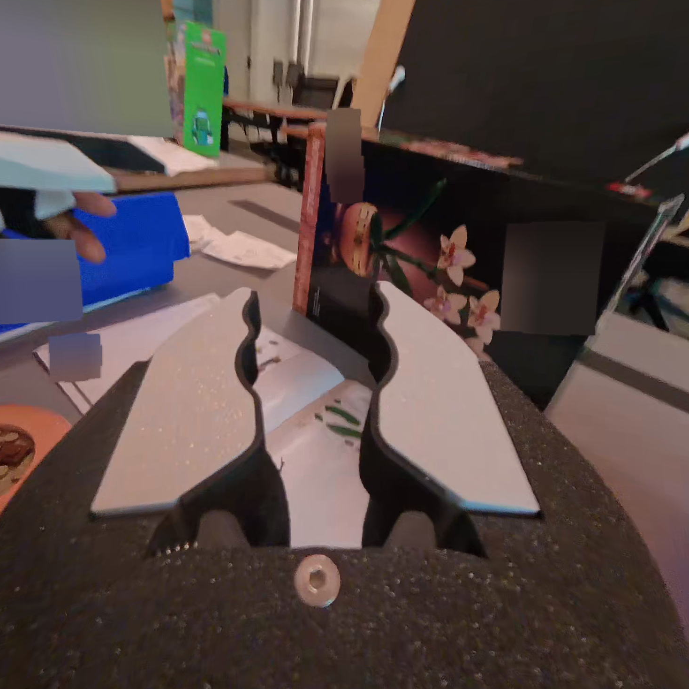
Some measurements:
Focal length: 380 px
1. Looking from the camera, how much further away is the spot at pixel column 61, row 188 than the spot at pixel column 233, row 421? Give it in cm. Digits only.
6.0
2. Distance from camera to the black panel near column 591, row 16: does it exceed 10 cm? (Y/N)
Y
3. The spot at pixel column 144, row 237 or the spot at pixel column 217, row 273, farther from camera?
spot at pixel column 217, row 273
4. Would you say the spot at pixel column 633, row 316 lies more than 130 cm from where the camera is? (Y/N)
Y
